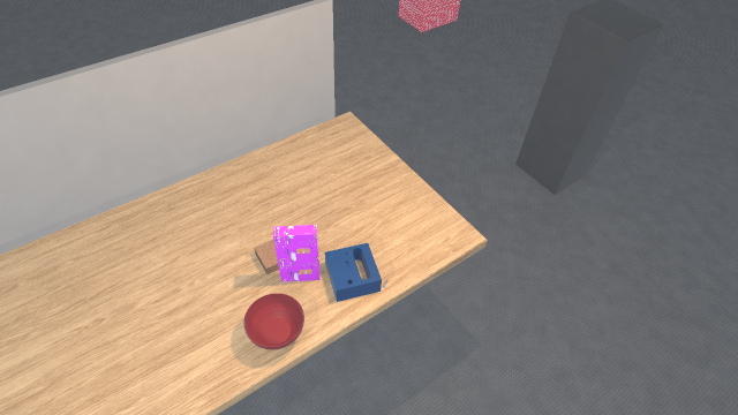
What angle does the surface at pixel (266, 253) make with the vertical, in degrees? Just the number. 89
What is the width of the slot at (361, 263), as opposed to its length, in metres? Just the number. 0.022
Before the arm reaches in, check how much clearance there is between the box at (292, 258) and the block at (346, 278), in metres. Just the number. 0.016
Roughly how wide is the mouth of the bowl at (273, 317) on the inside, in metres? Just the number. 0.110
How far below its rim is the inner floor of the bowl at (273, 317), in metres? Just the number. 0.047
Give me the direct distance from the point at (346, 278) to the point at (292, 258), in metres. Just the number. 0.116
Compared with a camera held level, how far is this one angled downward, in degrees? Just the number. 49
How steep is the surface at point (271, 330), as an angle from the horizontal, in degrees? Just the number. 0
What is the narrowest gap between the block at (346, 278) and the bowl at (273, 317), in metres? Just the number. 0.076
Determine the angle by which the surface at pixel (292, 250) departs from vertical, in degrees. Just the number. 0
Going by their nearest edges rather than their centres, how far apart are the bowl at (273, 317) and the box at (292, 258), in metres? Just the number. 0.057
